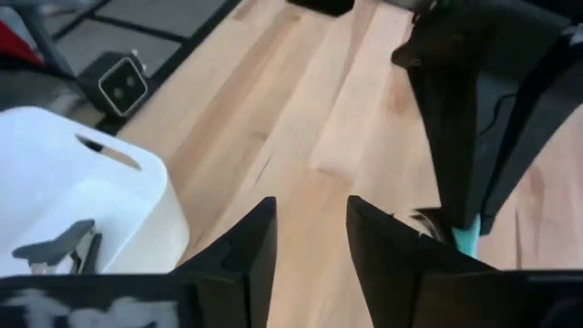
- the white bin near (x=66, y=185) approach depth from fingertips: 12.5 cm
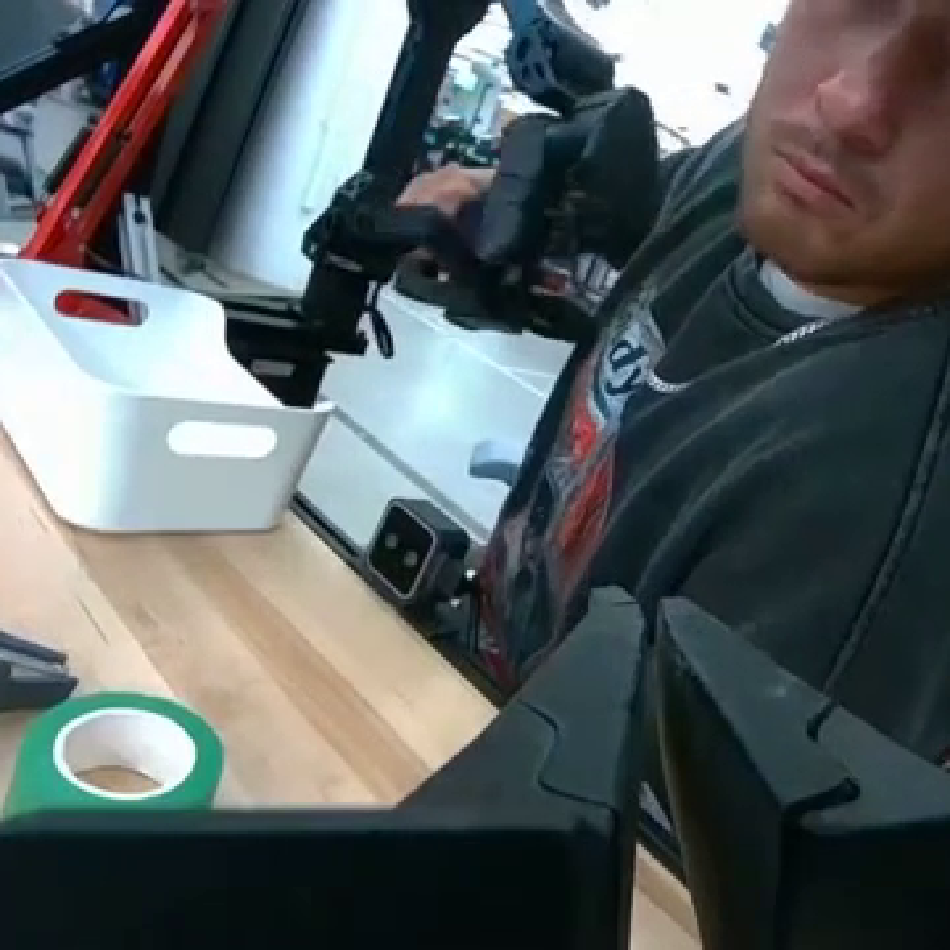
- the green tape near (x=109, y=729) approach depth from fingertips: 15.1 cm
